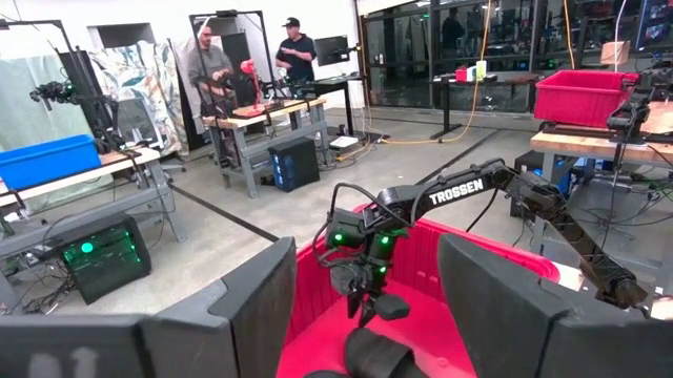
closer: the spot at x=389, y=183 or the bin at x=421, y=261: The bin at x=421, y=261.
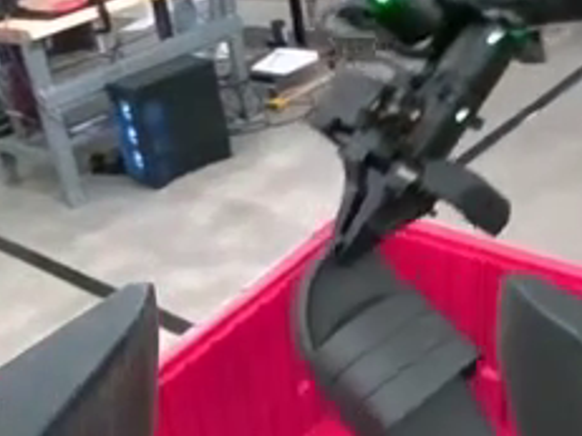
closer: the spot at x=384, y=66 or the spot at x=296, y=81: The spot at x=384, y=66.
